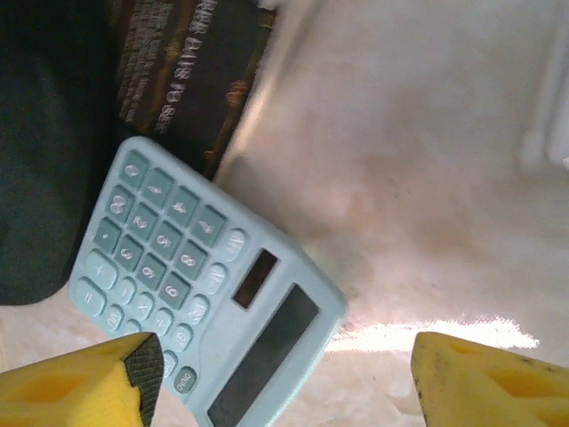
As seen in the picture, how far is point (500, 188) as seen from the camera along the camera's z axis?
146 mm

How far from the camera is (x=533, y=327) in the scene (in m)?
0.15

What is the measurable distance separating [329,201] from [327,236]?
0.058 ft

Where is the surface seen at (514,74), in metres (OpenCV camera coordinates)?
(0.092, -0.058, 0.139)

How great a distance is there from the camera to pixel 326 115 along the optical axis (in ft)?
0.56

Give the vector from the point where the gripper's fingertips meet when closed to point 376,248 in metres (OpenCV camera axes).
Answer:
(0.044, -0.020, 0.076)

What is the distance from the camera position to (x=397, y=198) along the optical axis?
0.534 feet

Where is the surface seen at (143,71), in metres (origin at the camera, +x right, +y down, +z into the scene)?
(-0.081, -0.083, 0.199)

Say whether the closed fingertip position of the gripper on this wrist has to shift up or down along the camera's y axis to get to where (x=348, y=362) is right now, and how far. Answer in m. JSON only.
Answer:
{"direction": "down", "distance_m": 0.040}

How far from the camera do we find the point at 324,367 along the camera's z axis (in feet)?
0.61

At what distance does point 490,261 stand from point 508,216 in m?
0.02

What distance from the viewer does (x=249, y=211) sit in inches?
6.69

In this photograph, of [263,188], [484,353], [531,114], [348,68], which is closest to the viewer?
[484,353]

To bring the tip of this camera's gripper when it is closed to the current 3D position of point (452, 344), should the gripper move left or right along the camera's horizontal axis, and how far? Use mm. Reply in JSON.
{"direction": "right", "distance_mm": 38}

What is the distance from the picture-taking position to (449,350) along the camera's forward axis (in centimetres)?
7.7

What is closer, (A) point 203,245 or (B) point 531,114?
(B) point 531,114

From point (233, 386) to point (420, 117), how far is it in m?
0.16

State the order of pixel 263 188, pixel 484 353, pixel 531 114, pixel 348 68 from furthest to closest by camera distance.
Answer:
pixel 263 188, pixel 348 68, pixel 531 114, pixel 484 353

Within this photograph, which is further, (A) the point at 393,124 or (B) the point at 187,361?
(B) the point at 187,361

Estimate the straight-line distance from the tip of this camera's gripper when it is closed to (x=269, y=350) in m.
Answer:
0.07

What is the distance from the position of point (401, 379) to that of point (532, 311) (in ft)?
0.22

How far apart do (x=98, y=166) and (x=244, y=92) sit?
0.333 feet

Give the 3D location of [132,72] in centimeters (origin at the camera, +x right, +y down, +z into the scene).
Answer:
(-8.9, -8.4, 20.2)

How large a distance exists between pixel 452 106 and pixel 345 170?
0.05m

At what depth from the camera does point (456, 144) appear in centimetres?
15.1

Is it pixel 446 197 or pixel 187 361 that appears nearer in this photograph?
pixel 446 197

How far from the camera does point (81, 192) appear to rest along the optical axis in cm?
20.2
